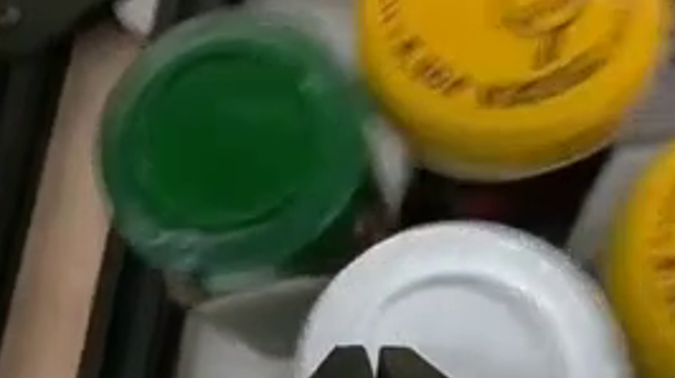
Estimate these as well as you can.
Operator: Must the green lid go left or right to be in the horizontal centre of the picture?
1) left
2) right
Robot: 2)
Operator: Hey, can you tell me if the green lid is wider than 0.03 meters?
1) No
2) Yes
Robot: 2)
